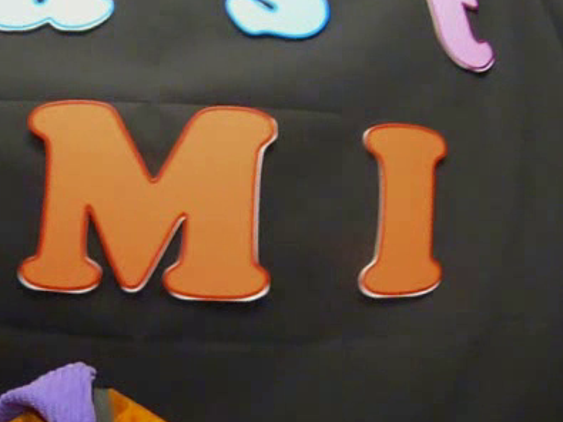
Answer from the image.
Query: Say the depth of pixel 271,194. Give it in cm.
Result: 75.8cm
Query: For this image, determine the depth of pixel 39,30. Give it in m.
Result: 0.691m
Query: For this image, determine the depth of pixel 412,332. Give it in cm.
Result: 79.9cm
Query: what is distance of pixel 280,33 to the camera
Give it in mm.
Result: 804mm
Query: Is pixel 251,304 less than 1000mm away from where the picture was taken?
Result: yes
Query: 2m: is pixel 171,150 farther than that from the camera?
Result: no
